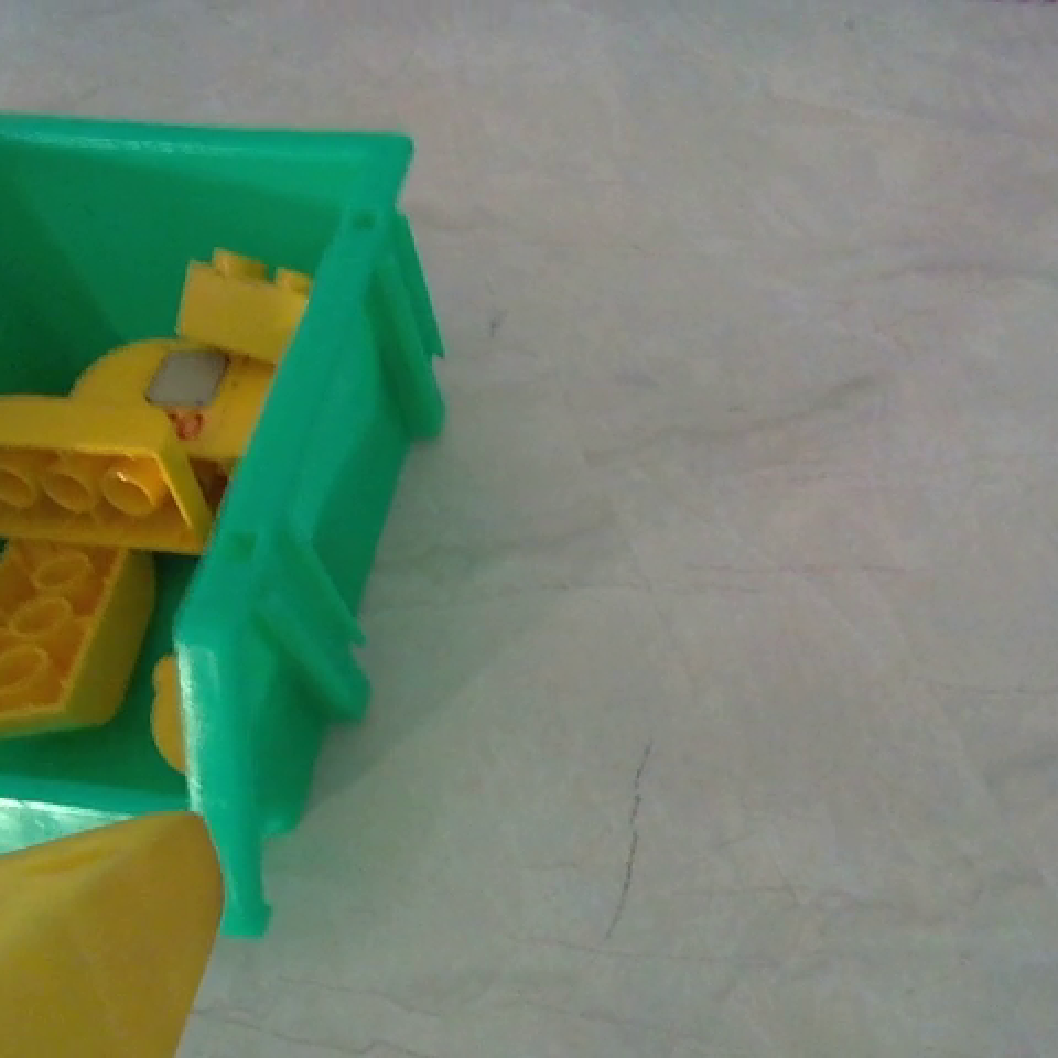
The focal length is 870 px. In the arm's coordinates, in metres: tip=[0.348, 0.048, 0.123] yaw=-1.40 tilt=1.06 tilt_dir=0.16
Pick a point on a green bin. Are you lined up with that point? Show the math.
Green bin: at (292, 552)
Spot straight below the gripper: (642, 988)
Gap right in the picture ≈ -0.065 m
Gap up in the picture ≈ 0.065 m
Picture right, in the arm's axes = (cos(yaw), sin(yaw)) = (cos(-1.40), sin(-1.40)) = (0.170, -0.985)
Picture up, in the arm's axes = (-sin(yaw), cos(yaw)) = (0.985, 0.170)
Move = gap right × picture right + gap up × picture up = -0.065 × (0.170, -0.985) + 0.065 × (0.985, 0.170) = (0.053, 0.075) m
Target = tip + move = (0.348, 0.048) + (0.053, 0.075) = (0.401, 0.123) m
Distance to move = √(0.053² + 0.075²) = 0.092 m
Lined up (within 0.02 m)? 0.092 ≥ 0.02, so no
